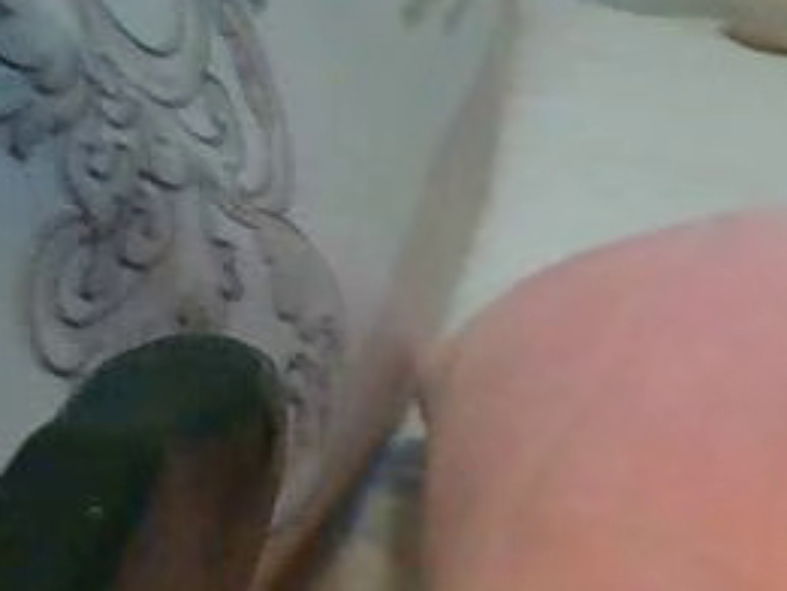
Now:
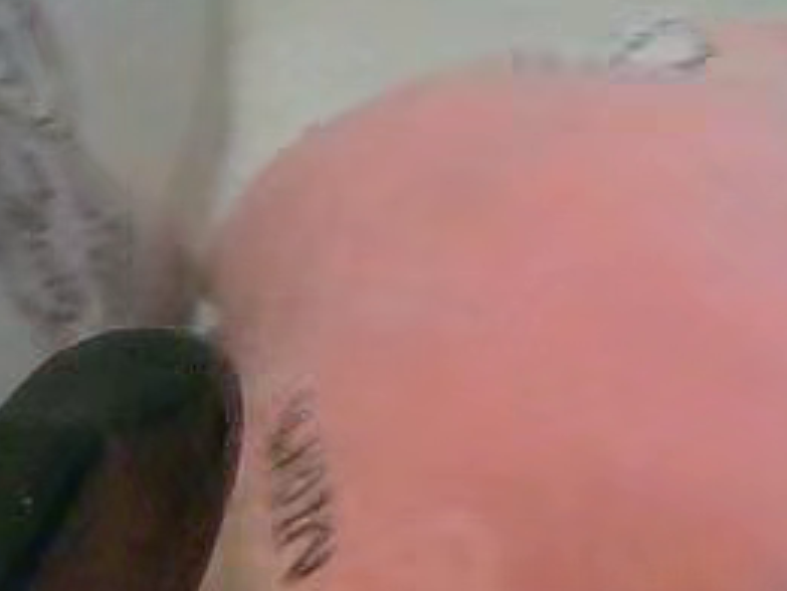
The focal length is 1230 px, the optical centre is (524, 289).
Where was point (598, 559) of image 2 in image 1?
out of view
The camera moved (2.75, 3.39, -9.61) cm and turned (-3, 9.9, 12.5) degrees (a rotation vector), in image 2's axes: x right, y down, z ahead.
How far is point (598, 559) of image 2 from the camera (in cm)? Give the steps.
Same point in image 1: out of view, so can't triangulate
Depth ~ 23.6 cm
